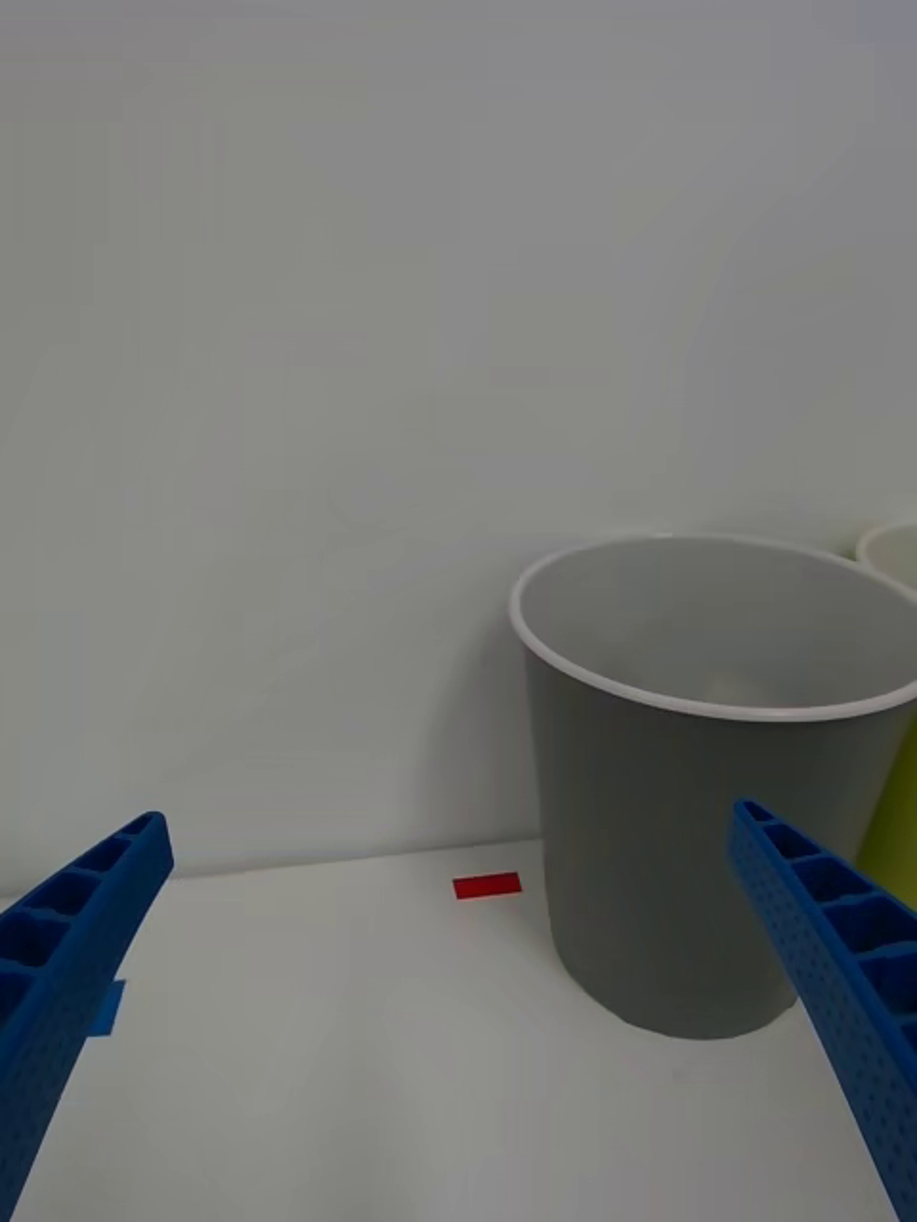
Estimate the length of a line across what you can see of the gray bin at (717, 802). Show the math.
True size ~ 28.8 cm
Edges: (712, 537), (712, 1039)
Size in the image = 1039 - 537 = 502 px
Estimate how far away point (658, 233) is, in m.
0.400
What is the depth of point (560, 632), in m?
0.449
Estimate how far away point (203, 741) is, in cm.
48.7
